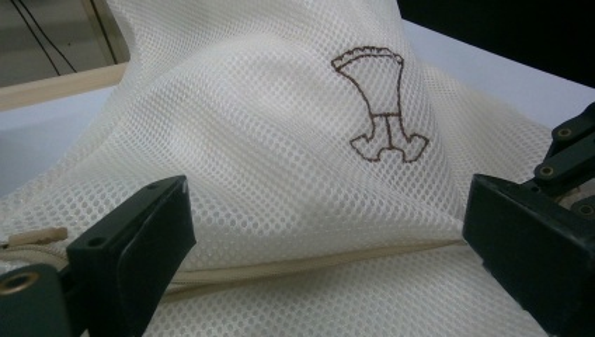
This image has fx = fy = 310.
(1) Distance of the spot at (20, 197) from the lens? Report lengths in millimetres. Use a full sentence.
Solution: Looking through the camera, the spot at (20, 197) is about 165 millimetres away.
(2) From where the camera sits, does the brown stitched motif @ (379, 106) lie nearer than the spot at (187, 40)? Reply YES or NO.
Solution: YES
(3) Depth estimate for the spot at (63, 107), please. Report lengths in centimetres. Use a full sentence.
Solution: The range from the camera to the spot at (63, 107) is 26.3 centimetres.
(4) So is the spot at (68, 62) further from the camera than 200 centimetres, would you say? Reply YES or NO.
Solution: NO
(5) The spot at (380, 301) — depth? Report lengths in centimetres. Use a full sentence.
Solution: From where the picture was taken, the spot at (380, 301) is about 15.1 centimetres away.
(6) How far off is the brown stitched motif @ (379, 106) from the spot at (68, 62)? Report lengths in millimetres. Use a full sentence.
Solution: A straight line from the spot at (68, 62) to the brown stitched motif @ (379, 106) would be 1377 millimetres long.
